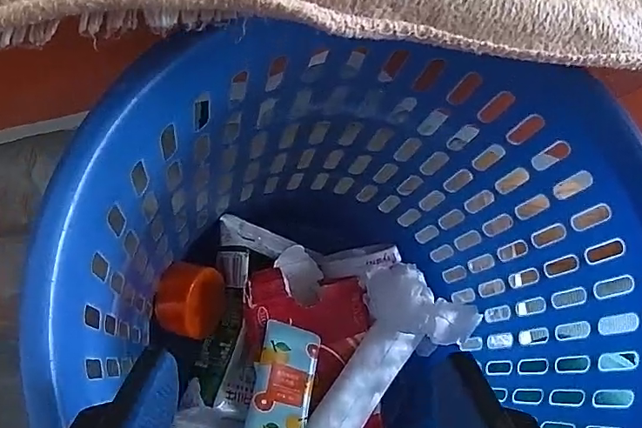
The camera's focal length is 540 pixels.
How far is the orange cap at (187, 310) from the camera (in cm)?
32.1
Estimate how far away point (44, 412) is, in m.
0.12
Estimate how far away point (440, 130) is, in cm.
26.4
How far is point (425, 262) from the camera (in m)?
0.37
